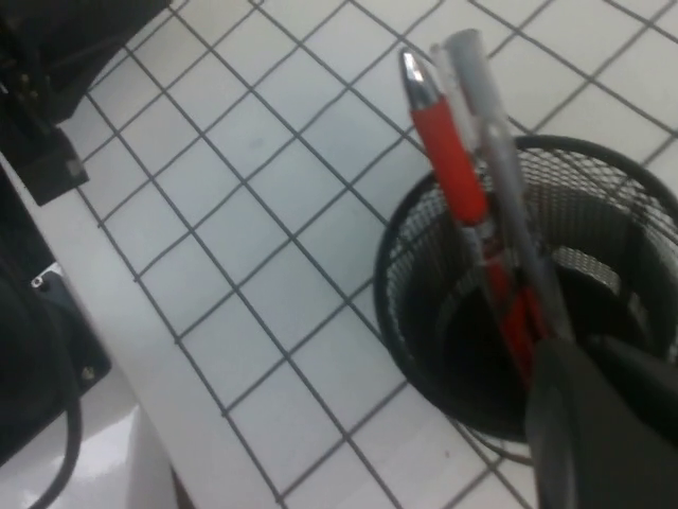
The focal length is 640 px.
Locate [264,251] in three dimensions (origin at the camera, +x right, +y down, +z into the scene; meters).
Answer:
(-0.035, -0.005, 0.334)

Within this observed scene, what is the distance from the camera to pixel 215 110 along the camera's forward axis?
1.255 feet

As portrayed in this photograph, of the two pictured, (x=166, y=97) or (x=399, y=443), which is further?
(x=166, y=97)

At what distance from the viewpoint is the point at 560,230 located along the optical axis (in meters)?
0.253

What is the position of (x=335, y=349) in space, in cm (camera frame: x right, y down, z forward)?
(0.2, 4.1, 30.0)

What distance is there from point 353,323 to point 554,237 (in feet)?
0.324

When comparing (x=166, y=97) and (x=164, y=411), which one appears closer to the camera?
(x=164, y=411)

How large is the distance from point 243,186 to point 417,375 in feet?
0.624

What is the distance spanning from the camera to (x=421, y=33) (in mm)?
354

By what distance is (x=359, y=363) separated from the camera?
0.293m

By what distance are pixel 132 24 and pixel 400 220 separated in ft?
0.449

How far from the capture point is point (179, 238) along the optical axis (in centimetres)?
35.6

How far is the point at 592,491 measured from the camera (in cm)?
6.7

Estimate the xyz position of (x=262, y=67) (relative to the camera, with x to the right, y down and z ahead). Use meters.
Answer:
(-0.041, -0.116, 0.383)

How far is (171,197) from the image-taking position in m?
0.369

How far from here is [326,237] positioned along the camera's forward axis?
32.5cm

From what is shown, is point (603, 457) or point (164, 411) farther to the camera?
point (164, 411)

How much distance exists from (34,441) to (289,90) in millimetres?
235

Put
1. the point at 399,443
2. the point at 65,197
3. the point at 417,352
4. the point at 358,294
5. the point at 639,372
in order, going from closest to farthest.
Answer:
1. the point at 639,372
2. the point at 417,352
3. the point at 399,443
4. the point at 358,294
5. the point at 65,197

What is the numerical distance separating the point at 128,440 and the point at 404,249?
0.590 feet

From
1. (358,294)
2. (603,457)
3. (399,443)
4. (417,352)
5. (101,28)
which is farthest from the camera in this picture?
(358,294)

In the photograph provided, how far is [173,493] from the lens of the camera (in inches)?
11.79

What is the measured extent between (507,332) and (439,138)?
81mm
